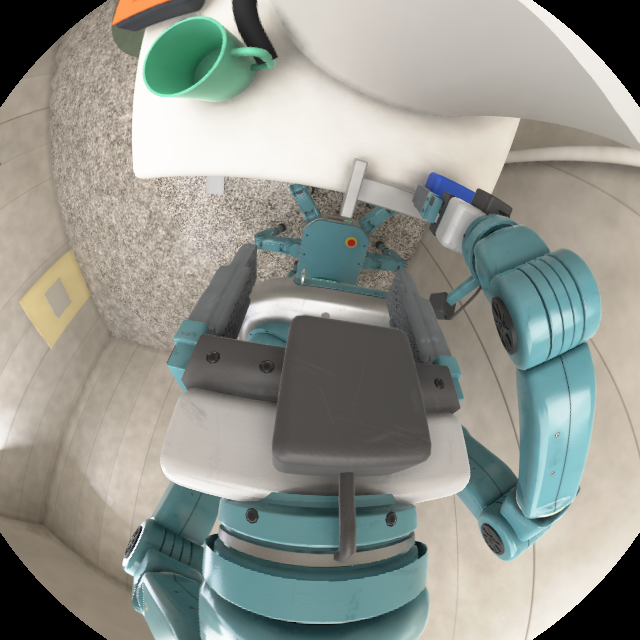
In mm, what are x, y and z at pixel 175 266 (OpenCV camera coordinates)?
(-962, -356, 1306)

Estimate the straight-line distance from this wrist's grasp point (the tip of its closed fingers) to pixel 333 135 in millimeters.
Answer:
247

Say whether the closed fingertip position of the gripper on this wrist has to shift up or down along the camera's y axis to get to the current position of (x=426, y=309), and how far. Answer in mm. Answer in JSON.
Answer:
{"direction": "down", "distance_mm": 27}

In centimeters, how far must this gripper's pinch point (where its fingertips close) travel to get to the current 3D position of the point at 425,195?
17.5

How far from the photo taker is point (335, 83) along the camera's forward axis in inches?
7.63

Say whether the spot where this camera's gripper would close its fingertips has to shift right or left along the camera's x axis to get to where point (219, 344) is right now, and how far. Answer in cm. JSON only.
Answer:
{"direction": "left", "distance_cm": 3.7}

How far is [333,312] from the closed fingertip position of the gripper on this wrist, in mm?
310

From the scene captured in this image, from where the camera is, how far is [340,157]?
276 millimetres

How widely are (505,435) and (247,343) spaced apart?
28.03 inches

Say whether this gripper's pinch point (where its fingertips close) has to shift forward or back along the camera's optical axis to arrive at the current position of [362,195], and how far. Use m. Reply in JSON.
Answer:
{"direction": "forward", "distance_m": 0.150}

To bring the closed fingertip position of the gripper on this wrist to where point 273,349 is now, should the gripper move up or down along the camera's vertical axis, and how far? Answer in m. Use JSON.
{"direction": "down", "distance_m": 0.042}

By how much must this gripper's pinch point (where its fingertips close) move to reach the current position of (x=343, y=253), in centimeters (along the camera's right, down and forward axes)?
(9.6, -25.0, 79.6)

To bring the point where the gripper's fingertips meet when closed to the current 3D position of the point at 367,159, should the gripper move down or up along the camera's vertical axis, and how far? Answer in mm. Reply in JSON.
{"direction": "up", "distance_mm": 201}

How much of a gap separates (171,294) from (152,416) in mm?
1093

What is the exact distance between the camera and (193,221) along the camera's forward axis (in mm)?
1094

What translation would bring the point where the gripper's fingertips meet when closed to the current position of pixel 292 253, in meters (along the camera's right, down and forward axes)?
(-0.124, -0.258, 0.823)

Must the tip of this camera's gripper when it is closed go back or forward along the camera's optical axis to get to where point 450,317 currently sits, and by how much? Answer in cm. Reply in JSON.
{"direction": "forward", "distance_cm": 5.1}

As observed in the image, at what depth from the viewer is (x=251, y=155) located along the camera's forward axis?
0.273 meters

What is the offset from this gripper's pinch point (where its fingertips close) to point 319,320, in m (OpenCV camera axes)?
(-0.004, 0.033, -0.099)

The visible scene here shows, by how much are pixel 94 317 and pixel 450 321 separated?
2.941 meters
